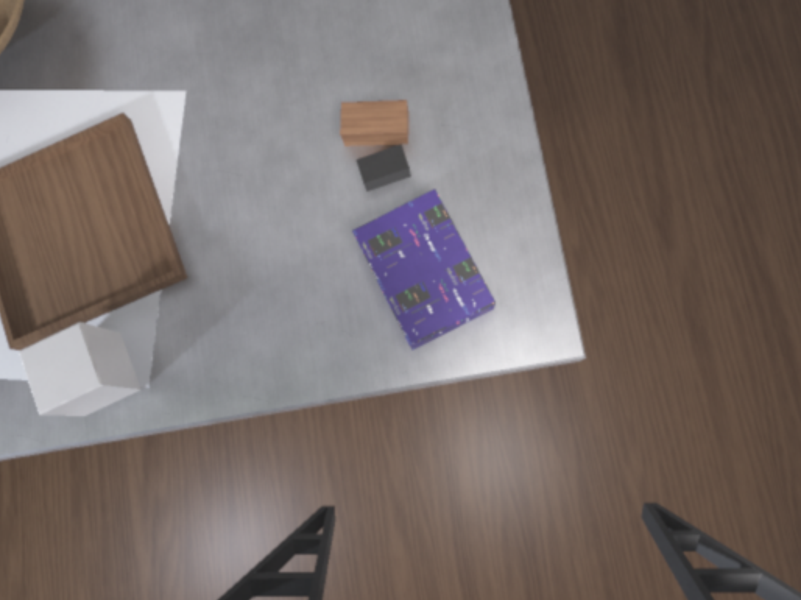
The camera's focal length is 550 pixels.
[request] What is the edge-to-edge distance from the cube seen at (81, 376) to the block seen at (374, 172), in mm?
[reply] 246
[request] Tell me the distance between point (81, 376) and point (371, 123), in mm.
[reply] 306
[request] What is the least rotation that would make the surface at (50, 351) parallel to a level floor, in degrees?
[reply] 0
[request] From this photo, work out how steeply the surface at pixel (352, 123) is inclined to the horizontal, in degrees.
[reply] 0
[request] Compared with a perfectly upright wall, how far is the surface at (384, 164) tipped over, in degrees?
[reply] 90
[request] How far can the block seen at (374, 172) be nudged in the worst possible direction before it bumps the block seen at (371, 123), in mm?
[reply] 8
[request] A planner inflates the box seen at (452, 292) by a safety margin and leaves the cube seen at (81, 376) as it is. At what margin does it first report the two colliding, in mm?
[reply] 220
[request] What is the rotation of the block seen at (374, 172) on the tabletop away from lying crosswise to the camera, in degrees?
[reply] 18
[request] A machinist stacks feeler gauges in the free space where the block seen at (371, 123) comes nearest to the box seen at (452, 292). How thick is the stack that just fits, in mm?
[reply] 58
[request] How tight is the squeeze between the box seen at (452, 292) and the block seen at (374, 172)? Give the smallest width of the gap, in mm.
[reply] 31
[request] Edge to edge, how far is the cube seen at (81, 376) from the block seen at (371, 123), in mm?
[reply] 254
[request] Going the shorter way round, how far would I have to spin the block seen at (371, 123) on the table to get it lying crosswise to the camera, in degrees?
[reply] 1
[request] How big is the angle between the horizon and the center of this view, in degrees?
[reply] 76
